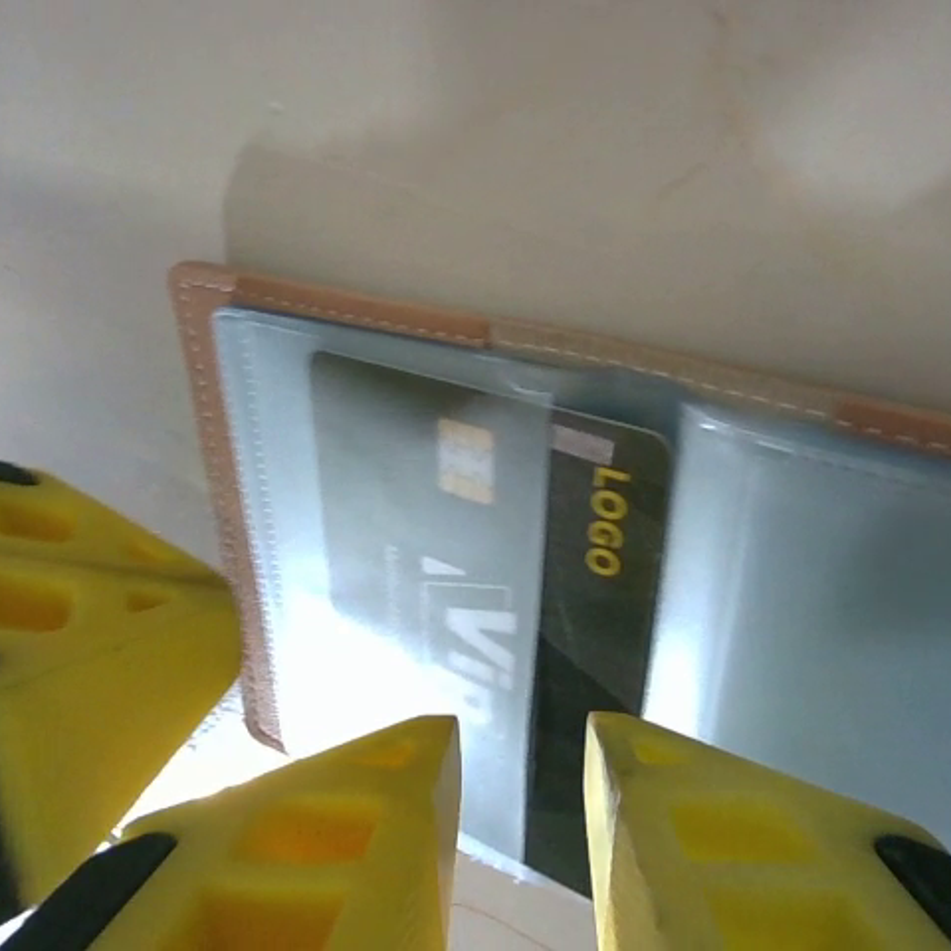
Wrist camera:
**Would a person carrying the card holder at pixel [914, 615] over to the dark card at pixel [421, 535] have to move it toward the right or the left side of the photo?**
left

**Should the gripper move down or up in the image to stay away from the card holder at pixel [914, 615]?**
down

